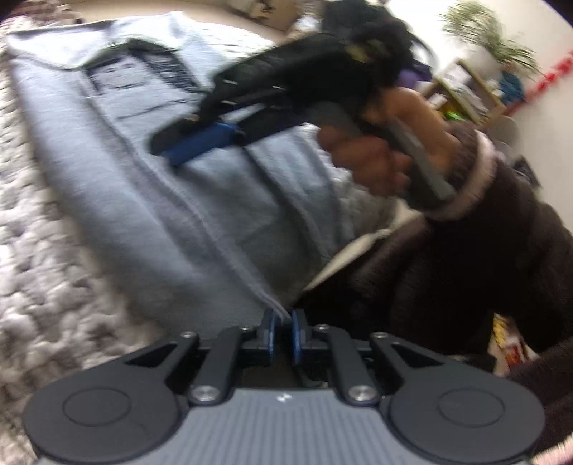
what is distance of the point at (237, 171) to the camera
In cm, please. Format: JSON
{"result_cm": 22.9}
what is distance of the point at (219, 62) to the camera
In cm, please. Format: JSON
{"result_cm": 28.3}
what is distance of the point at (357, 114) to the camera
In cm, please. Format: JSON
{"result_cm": 16.0}
